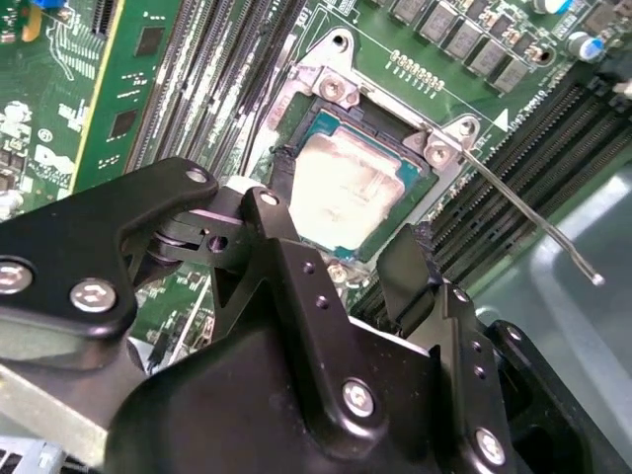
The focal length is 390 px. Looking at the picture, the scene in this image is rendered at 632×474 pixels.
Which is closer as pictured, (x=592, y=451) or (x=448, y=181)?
(x=592, y=451)

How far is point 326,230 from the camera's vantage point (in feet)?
0.54

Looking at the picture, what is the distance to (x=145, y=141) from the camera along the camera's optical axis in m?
0.15

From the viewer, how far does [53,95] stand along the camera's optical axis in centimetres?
14.4

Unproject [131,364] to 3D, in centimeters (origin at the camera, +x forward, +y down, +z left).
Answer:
(6.4, 2.1, 3.0)

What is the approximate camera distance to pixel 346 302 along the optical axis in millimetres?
198

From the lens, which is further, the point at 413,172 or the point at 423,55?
the point at 413,172

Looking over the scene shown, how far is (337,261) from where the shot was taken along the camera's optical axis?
180 mm

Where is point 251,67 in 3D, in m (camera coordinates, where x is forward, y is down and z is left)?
(0.134, -0.058, 0.022)

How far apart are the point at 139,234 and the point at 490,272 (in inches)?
6.13

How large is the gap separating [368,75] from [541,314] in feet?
0.38

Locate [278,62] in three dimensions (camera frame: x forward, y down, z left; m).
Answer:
(0.133, -0.059, 0.012)

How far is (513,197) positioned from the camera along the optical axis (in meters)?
0.14

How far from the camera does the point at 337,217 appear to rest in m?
0.16

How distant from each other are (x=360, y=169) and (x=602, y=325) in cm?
10.1

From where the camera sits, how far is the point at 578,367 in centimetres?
13.6

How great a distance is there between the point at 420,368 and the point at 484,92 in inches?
4.00

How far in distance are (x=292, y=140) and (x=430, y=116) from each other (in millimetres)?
51

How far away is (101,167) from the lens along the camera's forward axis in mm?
136

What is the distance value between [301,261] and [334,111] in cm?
7.5

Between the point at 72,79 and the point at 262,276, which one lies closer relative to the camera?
the point at 262,276

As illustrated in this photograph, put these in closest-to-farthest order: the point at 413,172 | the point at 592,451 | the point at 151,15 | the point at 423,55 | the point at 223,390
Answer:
the point at 223,390 → the point at 592,451 → the point at 151,15 → the point at 423,55 → the point at 413,172

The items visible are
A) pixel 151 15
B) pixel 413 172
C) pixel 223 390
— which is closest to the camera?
pixel 223 390
